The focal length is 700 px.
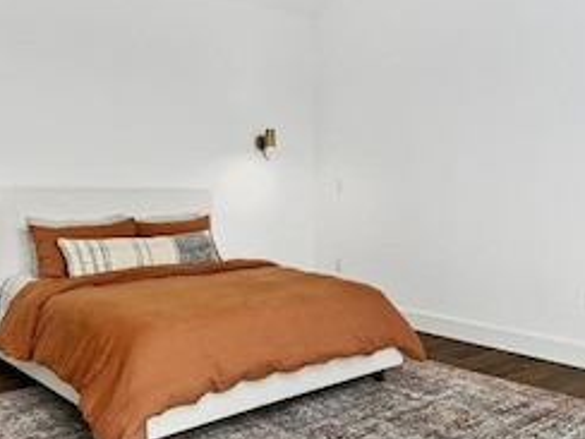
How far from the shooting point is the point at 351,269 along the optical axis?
19.5ft

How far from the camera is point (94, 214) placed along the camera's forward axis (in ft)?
16.4

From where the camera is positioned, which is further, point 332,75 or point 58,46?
point 332,75

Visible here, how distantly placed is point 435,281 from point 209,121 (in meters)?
2.21

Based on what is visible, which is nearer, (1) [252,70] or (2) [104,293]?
(2) [104,293]

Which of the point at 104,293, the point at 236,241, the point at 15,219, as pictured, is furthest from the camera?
the point at 236,241

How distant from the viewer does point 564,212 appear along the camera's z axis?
14.0 feet

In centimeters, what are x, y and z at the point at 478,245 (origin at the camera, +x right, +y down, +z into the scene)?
(134, 18, 484)

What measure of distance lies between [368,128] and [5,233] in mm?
2775

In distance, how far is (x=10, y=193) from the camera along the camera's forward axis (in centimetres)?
470

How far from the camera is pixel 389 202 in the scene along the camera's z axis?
556 cm

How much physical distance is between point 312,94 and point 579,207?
2.83m

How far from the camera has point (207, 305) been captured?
342 centimetres

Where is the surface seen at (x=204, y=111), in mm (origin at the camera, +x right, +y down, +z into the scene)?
(-668, -874, 5691)

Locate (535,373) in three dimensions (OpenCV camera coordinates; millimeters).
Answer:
(1485, 926, 4084)

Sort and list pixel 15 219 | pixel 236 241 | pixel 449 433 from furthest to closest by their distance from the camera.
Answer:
pixel 236 241, pixel 15 219, pixel 449 433

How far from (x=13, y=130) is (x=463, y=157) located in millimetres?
3043

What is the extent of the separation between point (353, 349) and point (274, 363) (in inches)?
19.3

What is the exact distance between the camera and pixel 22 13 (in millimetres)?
4773

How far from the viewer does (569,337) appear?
427cm

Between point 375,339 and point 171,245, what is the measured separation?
1.65 metres

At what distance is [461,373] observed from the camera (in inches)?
161

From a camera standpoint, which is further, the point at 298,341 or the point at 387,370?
the point at 387,370
